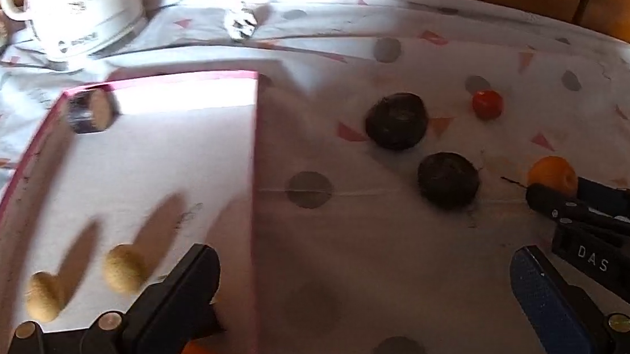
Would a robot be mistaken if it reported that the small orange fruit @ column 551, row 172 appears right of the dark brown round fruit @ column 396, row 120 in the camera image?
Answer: No.
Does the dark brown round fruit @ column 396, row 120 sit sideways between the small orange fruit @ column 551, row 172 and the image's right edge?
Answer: No.
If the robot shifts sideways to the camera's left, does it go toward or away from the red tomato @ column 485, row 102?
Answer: Away from.
